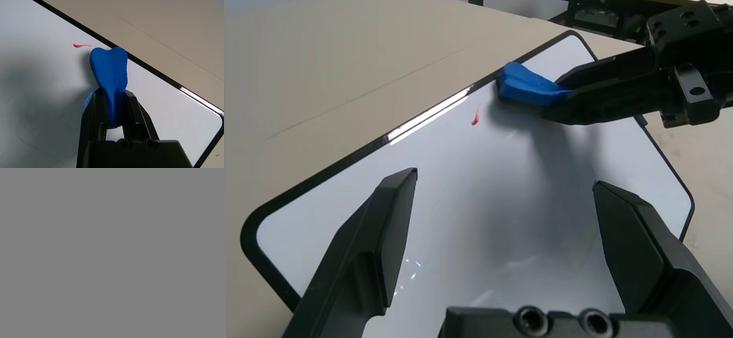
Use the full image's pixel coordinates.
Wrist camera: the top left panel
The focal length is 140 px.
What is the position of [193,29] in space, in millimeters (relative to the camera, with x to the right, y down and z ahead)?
(118, -77, 194)

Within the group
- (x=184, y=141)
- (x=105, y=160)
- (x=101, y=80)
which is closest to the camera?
(x=105, y=160)

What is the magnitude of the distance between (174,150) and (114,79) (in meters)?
0.08

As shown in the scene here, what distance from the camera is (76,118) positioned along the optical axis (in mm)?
163

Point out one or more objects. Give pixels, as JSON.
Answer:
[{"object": "whiteboard", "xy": [42, 80]}, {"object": "eraser", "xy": [109, 73]}, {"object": "red stroke", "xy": [81, 46]}]

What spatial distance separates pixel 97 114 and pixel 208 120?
160 mm

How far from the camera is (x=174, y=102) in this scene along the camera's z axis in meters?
0.17

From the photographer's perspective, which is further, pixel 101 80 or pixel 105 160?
pixel 101 80

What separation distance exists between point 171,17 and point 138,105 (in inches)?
6.25

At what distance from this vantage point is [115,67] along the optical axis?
13.1 cm

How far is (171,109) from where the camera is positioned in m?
0.17

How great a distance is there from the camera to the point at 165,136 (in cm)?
16.6

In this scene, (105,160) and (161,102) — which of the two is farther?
(161,102)

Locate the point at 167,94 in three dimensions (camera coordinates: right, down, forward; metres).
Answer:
(0.073, 0.014, 0.175)

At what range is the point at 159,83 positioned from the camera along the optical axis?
0.580 feet

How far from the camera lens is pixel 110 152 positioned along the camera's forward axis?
0.06 meters

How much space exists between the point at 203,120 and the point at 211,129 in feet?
0.05

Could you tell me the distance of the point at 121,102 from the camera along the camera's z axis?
4.70 inches
